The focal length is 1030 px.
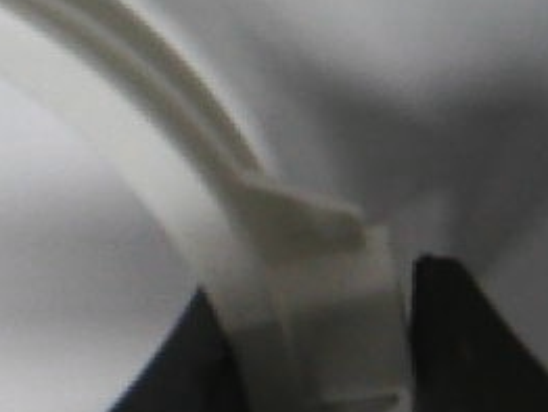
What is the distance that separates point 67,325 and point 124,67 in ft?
0.181

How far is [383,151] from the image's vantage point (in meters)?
0.125

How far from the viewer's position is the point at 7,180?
5.23 inches

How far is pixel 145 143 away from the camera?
96mm

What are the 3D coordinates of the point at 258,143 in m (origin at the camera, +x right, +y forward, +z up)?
(-0.002, 0.126, 0.008)

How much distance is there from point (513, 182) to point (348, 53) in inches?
1.02

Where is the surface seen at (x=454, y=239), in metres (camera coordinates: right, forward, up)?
(0.023, 0.129, -0.004)

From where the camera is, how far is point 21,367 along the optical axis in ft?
0.480

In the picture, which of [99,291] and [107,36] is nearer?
[107,36]

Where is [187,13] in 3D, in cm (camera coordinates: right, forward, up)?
(-1.0, 11.9, 2.2)

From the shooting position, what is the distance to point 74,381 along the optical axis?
14.6 cm

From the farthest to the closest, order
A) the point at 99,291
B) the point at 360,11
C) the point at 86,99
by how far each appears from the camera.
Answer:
the point at 99,291 > the point at 360,11 > the point at 86,99

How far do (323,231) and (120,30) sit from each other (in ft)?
0.095

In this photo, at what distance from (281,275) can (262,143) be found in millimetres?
29

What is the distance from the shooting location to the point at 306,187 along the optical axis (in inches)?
5.04

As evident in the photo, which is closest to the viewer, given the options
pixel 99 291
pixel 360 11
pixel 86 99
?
pixel 86 99

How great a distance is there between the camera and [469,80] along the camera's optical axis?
11.9cm

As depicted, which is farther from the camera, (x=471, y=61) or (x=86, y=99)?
(x=471, y=61)

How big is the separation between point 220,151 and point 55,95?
1.7 cm

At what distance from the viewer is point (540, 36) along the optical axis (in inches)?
4.55

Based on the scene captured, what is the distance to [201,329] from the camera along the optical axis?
10.0 cm

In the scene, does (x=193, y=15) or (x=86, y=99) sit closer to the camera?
(x=86, y=99)
